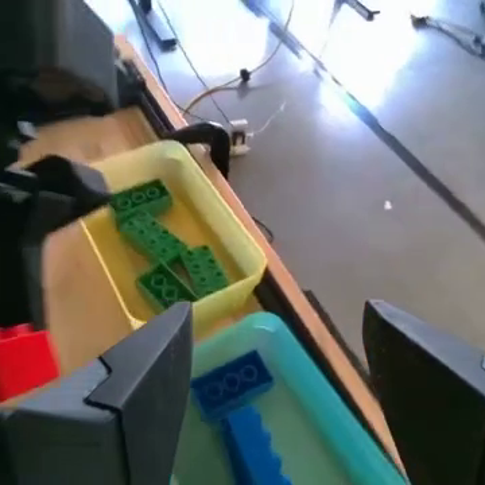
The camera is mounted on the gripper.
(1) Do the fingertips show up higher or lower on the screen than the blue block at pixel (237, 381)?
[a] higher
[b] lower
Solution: [a] higher
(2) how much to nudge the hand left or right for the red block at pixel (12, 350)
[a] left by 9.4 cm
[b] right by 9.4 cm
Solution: [a] left by 9.4 cm
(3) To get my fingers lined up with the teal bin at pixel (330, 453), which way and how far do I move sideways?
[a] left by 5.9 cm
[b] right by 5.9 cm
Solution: [b] right by 5.9 cm
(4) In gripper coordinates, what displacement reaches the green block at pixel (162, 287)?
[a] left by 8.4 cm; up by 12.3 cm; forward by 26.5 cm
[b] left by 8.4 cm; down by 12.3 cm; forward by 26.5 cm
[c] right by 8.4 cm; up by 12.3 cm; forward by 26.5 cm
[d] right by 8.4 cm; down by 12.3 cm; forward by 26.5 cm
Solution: [b] left by 8.4 cm; down by 12.3 cm; forward by 26.5 cm
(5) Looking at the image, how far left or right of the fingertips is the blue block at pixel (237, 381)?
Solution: Left by 1.4 cm.
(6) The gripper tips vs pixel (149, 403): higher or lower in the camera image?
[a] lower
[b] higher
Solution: [b] higher
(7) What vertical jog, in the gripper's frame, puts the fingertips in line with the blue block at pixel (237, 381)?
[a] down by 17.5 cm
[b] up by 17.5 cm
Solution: [a] down by 17.5 cm
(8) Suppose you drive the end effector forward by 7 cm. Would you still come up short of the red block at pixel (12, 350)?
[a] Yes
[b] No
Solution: [b] No
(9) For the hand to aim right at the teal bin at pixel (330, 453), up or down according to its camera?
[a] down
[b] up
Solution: [a] down
